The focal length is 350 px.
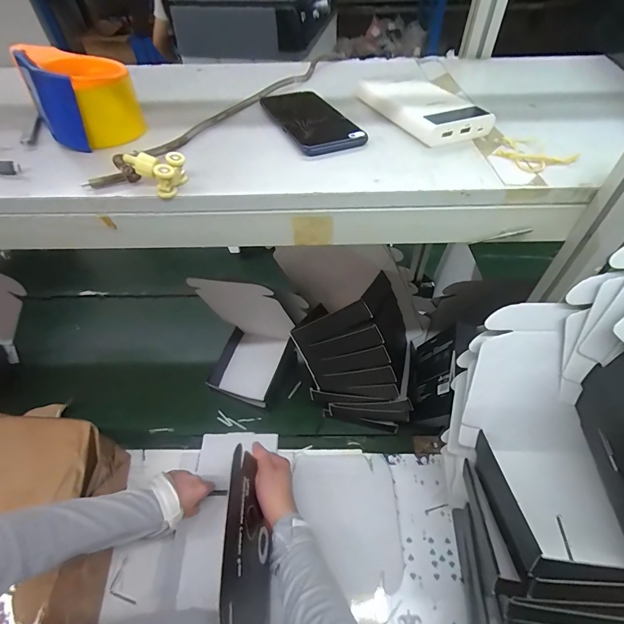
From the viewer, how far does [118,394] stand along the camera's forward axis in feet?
2.631

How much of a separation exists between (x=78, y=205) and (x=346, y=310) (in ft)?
1.211

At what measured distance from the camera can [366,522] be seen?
2.068 feet

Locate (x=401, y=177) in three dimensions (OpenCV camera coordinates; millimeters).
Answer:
(84, -125, 327)

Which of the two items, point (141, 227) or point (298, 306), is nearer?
point (141, 227)

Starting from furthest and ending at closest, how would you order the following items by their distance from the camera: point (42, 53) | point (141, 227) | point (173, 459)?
point (173, 459)
point (42, 53)
point (141, 227)

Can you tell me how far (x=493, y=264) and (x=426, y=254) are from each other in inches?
12.73

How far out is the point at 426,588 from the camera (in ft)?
1.871

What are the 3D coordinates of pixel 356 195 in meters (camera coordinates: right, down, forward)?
(0.039, -0.102, 0.309)

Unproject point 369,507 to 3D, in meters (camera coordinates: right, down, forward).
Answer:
(0.105, 0.357, 0.642)

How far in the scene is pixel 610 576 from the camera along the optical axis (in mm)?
325

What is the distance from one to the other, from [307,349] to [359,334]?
4.25 inches

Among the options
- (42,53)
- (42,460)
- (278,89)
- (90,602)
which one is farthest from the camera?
(42,460)

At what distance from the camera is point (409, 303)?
691mm

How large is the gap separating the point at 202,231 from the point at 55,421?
0.517 meters

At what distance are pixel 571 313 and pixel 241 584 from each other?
50.0 cm

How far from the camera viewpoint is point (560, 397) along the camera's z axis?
419 mm

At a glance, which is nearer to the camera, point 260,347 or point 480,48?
point 480,48

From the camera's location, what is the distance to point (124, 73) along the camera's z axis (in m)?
0.360

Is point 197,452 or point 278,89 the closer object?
point 278,89

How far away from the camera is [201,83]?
62.6 cm

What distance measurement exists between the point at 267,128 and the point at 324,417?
57.5 centimetres

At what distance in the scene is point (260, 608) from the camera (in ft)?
1.584
